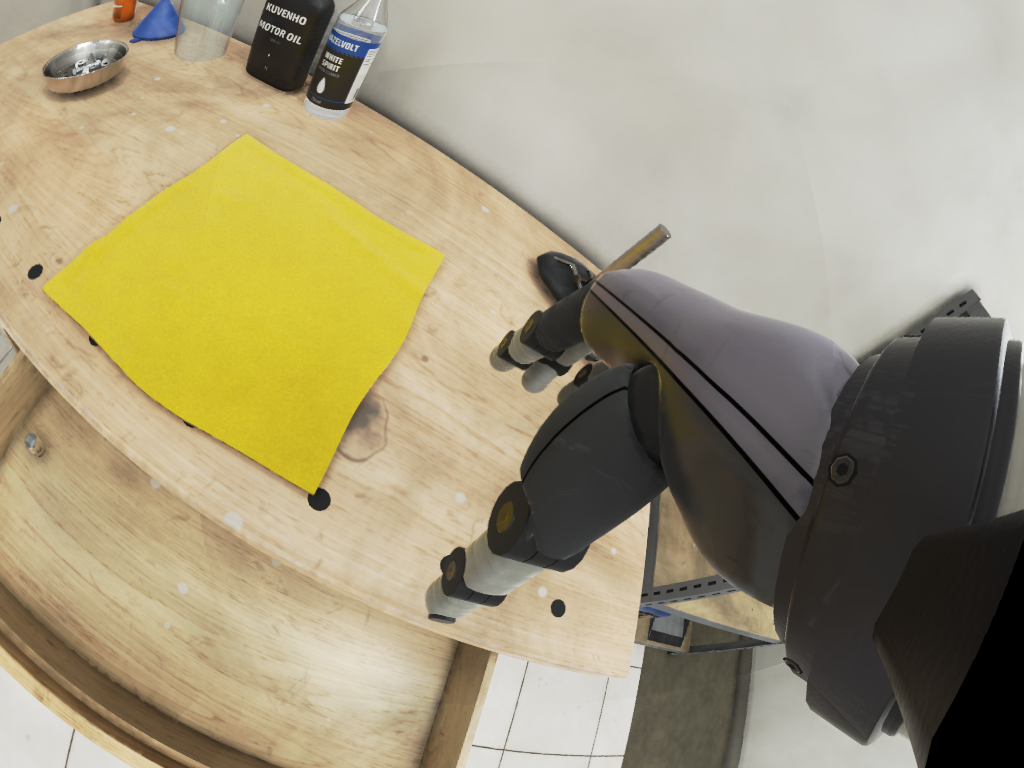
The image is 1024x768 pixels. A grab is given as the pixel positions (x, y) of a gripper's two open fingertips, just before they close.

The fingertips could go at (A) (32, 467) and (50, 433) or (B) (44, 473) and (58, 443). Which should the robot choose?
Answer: A

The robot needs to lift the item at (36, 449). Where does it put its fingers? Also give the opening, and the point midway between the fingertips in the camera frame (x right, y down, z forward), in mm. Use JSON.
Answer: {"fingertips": [[30, 462], [46, 433]], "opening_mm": 39, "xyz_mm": [-513, 69, 222]}

